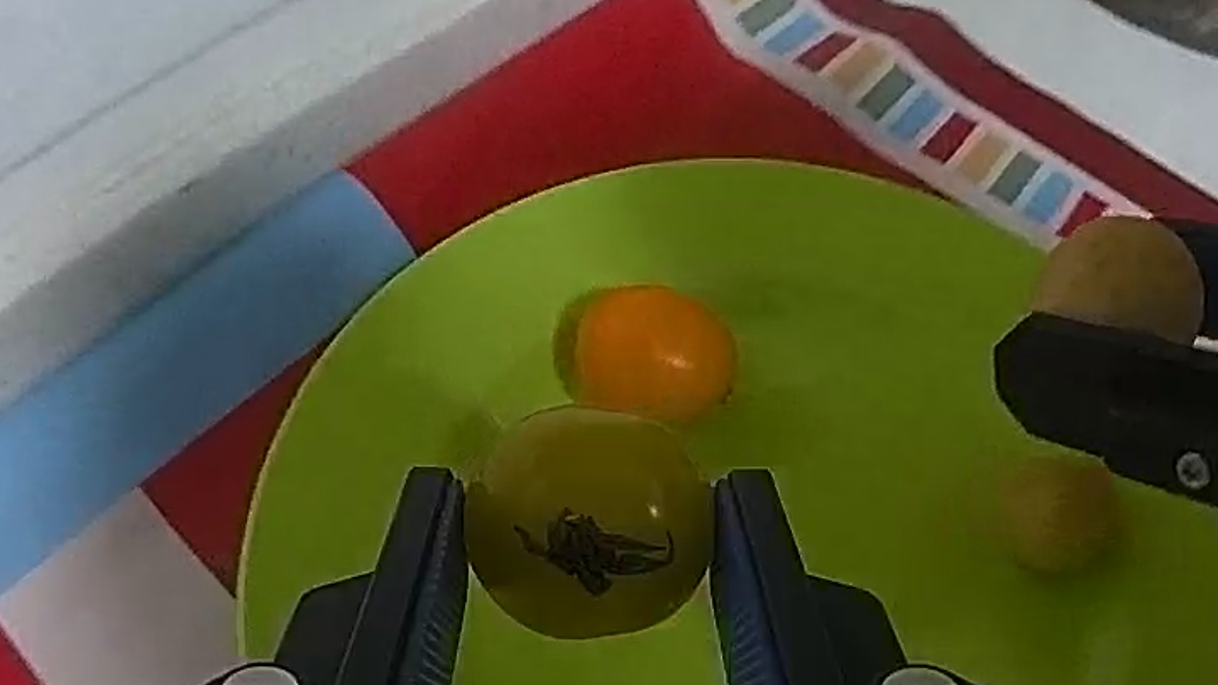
i need to know: does the yellow-green tomato-like fruit near <591, 520> go farther from the camera or closer to the camera when it's moved to the small tan fruit near <1058, 511>?
Farther
Moving the yellow-green tomato-like fruit near <591, 520> so it sits at the small orange fruit near <652, 345>: farther from the camera, or closer to the camera?
Farther
Getting the yellow-green tomato-like fruit near <591, 520> to the small tan fruit near <1058, 511> means moving it which way on screen, right or left?
Right
From what you can see, is the yellow-green tomato-like fruit near <591, 520> narrow enough to fit between fingers opened to 1.3cm?
No
Getting the small tan fruit near <1058, 511> to the small orange fruit near <652, 345> means moving it which way on screen, right or left?
Left
Should the small orange fruit near <652, 345> go down or up in the frame in order to reach the small tan fruit near <1058, 511>?
Down
